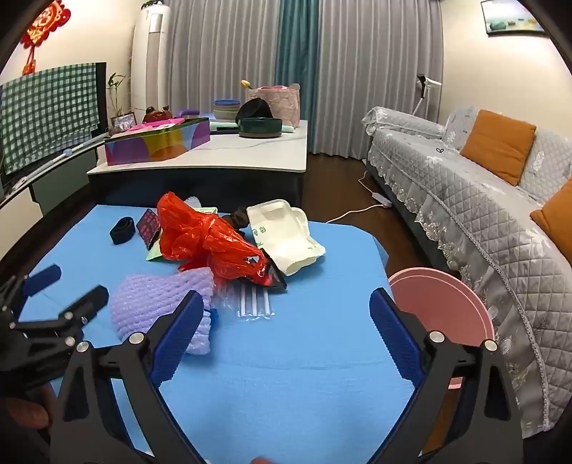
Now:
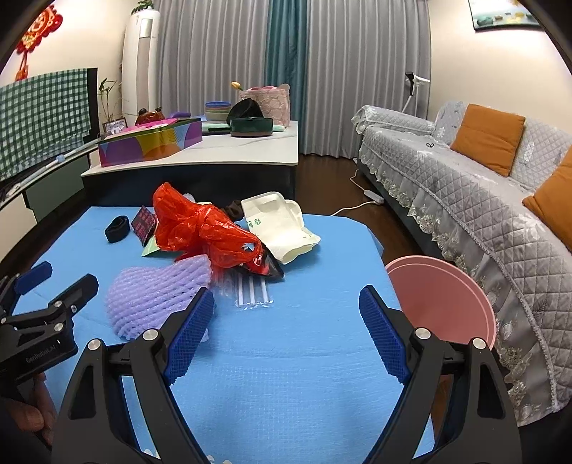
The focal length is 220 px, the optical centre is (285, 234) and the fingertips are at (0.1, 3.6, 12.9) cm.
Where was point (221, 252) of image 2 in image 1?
[225, 263]
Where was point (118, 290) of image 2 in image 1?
[122, 298]
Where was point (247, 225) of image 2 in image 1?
[252, 233]
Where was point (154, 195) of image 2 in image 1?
[158, 204]
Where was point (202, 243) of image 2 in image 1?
[206, 254]
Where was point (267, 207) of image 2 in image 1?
[272, 215]
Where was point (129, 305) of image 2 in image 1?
[133, 314]
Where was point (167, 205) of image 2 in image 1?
[171, 215]
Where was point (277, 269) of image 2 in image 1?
[280, 280]
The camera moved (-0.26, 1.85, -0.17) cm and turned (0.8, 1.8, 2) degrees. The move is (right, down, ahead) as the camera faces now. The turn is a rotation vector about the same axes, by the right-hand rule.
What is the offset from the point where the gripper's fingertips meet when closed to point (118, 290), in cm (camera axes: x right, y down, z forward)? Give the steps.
Match in image 1: (122, 298)
Lens distortion: too large to triangulate
Depth ≈ 18.4 cm
Right of the camera ≈ -18.3 cm
Down from the camera ≈ 6.2 cm
Offset = (right, down, depth) - fingertips = (-18.3, 6.2, 18.4) - (0.1, 3.6, 12.9) = (-18.4, 2.6, 5.5) cm
Between the fingers? no
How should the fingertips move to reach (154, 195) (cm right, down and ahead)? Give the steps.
Match in image 1: (158, 204)
Lens distortion: too large to triangulate
Depth ≈ 21.8 cm
Right of the camera ≈ -15.2 cm
Down from the camera ≈ -4.5 cm
Offset = (right, down, depth) - fingertips = (-15.2, -4.5, 21.8) - (0.1, 3.6, 12.9) = (-15.3, -8.1, 8.9) cm
Between the fingers? no
